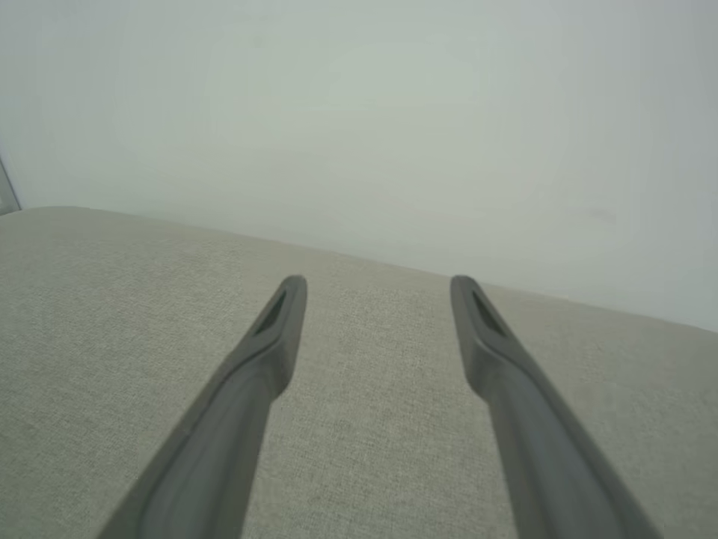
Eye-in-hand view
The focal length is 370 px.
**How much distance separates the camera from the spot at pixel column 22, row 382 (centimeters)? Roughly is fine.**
28

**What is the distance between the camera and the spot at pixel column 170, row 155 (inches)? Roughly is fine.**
27

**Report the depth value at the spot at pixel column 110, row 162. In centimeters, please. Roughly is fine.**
75

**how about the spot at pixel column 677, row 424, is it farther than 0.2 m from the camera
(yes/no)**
Yes

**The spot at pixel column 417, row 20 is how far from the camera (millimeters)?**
477

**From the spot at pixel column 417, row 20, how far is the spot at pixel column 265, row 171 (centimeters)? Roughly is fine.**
34

